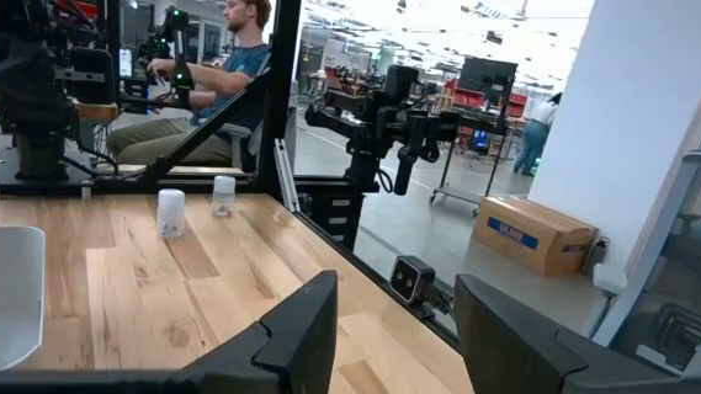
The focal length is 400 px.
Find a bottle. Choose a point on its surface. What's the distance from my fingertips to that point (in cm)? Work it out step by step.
Where the fingertips would meet: pixel (402, 295), depth ≈ 11.0 cm
Bottle: pixel (171, 196), depth ≈ 54.1 cm
Forward = object depth − fingertip depth = 54.1 − 11.0 = 43.1 cm
Right of the fingertips ≈ -27.3 cm
Down from the fingertips ≈ -5.8 cm
Distance = √(forward² + right² + down²) = √(43.1² + (-27.3)² + (-5.8)²) = 51.3 cm
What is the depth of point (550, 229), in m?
2.596
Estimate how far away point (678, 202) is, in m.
0.631
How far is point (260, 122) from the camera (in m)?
0.787
